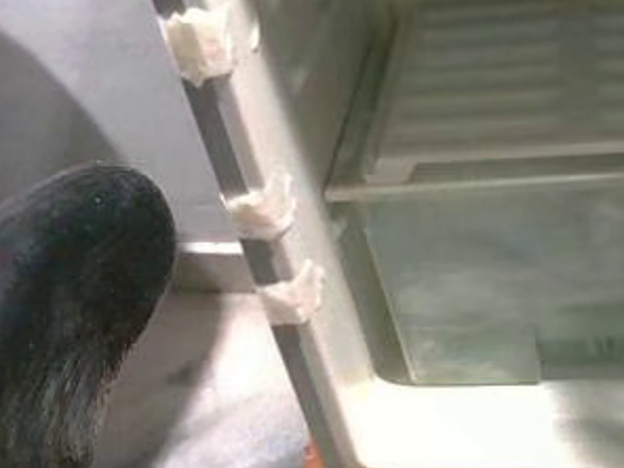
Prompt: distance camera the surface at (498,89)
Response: Depth: 25.1 inches.

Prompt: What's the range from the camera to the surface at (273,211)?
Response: It's roughly 21.3 inches from the lens.

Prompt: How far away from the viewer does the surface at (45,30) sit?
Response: Looks like 40.6 inches.

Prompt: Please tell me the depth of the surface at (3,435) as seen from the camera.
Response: I'd estimate 2.7 inches.

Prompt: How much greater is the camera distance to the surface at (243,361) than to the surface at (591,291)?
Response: The surface at (243,361) is 18.1 inches farther back.

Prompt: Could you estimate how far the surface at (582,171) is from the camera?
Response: It's 21.9 inches away.

